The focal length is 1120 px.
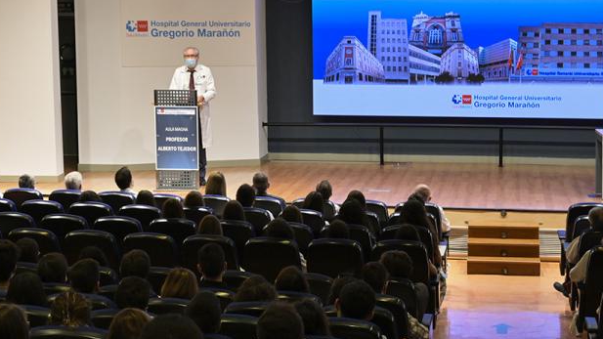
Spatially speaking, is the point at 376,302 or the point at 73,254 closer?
the point at 376,302

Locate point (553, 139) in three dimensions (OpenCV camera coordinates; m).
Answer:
(3.40, -0.41, 15.21)

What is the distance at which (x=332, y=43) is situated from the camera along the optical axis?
603 inches

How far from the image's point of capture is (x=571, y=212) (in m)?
9.53

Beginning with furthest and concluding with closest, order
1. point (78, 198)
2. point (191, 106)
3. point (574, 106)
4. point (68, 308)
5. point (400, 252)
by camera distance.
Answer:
point (574, 106)
point (191, 106)
point (78, 198)
point (400, 252)
point (68, 308)

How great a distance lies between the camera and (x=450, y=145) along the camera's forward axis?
51.0 ft

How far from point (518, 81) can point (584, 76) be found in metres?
0.84

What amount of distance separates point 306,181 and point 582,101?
3.78m

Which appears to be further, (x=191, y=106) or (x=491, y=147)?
(x=491, y=147)

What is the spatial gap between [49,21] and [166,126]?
7.35 feet

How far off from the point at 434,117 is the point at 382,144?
833 mm

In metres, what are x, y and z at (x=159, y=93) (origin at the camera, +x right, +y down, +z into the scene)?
(-1.56, -0.84, 12.24)

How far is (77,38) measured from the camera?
14359mm

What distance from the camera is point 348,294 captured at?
193 inches

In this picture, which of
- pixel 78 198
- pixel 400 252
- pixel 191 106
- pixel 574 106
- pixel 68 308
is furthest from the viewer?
pixel 574 106

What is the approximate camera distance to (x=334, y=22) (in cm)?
1522

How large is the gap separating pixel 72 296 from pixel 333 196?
8279 millimetres

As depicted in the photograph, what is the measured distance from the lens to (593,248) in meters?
7.25

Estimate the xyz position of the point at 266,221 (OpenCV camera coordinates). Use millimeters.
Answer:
(-268, 394, 8482)

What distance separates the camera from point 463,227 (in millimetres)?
11366

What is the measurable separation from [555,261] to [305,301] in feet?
23.3

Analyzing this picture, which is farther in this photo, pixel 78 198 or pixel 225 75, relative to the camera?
pixel 225 75

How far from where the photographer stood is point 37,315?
4660 millimetres
